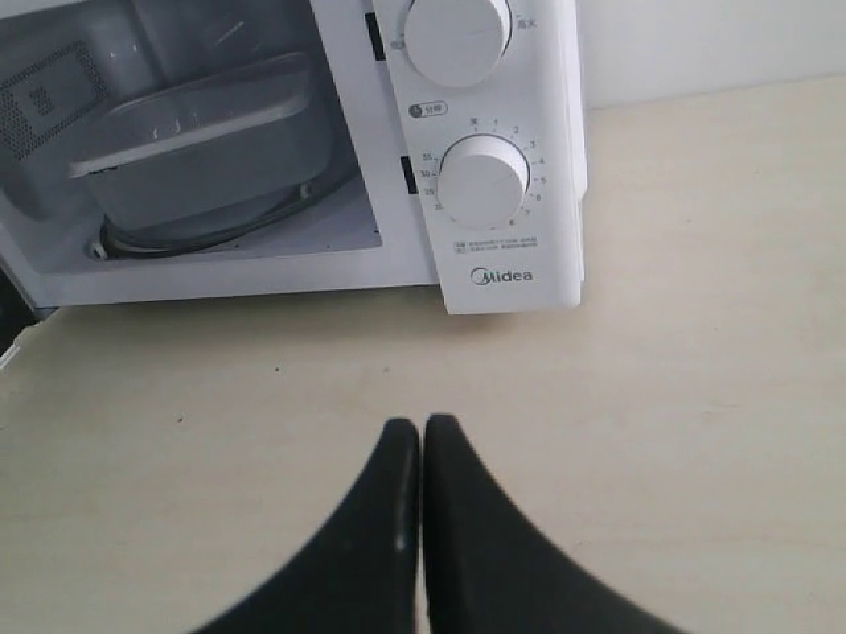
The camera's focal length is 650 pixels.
> What depth would a depth sensor at the camera report for the white plastic container at pixel (x=221, y=141)? Answer in a sentence.
From where the picture was taken, the white plastic container at pixel (x=221, y=141) is about 460 mm away.
> Along the viewing direction, how far away is the Midea logo? Answer in a sentence.
The picture puts the Midea logo at a depth of 374 mm.
> real length of the white plastic container at pixel (x=221, y=141)? Answer in a sentence.
The maximum extent of the white plastic container at pixel (x=221, y=141) is roughly 179 mm.
